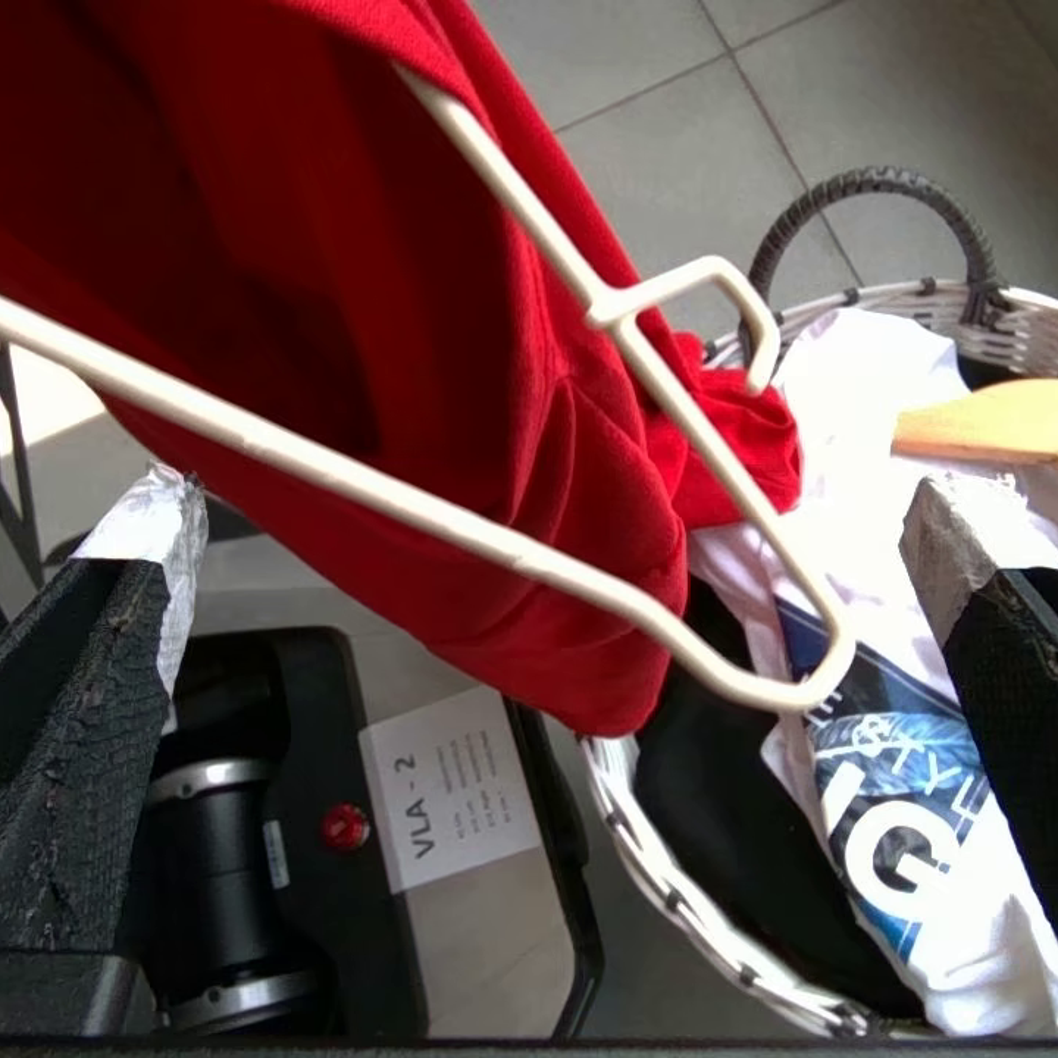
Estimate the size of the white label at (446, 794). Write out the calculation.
Physical span ≈ 10.0 cm
Endpoints: (421, 708), (468, 869)
Span in the image = √((468 − 421)² + (869 − 708)²) = 168 px
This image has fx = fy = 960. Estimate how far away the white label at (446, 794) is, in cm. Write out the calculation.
Distance from the camera = focal length × physical span / span in the image = 960 × 10.0 / 168 = 57.1 cm
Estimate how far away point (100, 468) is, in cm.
112.6
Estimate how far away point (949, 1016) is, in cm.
37.9
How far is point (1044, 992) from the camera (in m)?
0.360
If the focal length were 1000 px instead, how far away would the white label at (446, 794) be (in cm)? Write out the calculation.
Distance from the camera = focal length × physical span / span in the image = 1000 × 10.0 / 168 = 59.5 cm
